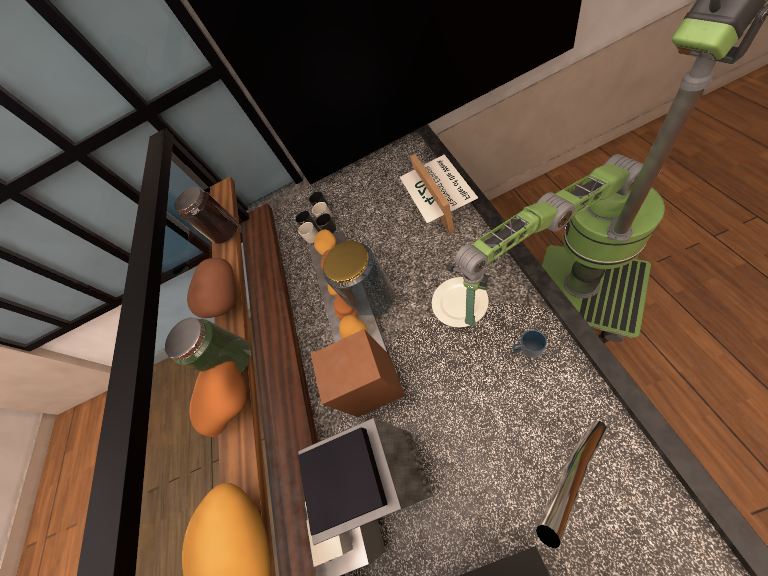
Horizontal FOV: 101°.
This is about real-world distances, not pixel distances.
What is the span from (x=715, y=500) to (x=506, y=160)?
2620 mm

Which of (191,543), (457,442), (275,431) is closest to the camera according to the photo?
(191,543)

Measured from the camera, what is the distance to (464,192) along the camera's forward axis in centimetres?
163.1

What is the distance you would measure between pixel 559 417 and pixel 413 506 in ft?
2.06

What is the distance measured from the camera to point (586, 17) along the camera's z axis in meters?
2.13

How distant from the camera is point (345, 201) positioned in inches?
81.98

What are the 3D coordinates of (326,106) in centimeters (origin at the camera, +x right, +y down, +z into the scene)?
(-33.2, -104.7, 184.4)

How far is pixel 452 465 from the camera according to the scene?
1.20 m

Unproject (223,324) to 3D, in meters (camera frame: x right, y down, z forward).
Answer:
(-0.678, 0.154, 1.351)

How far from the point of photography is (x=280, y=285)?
1.82m

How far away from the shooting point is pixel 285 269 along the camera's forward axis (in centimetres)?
195.6

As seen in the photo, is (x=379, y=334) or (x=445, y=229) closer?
(x=379, y=334)

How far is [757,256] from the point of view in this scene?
2244 millimetres

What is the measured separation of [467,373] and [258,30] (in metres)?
1.82

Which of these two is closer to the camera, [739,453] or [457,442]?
[457,442]

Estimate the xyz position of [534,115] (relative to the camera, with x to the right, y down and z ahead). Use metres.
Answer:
(1.216, -1.393, 2.582)

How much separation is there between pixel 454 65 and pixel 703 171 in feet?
7.82

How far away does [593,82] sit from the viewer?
8.261 feet

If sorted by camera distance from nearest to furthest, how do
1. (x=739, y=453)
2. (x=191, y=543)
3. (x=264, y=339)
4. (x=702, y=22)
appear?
(x=702, y=22) < (x=191, y=543) < (x=264, y=339) < (x=739, y=453)

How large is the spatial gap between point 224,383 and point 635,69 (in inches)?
141.23

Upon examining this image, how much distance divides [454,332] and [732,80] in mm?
3919

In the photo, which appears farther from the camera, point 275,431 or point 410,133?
point 410,133

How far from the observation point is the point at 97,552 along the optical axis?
27.00 inches
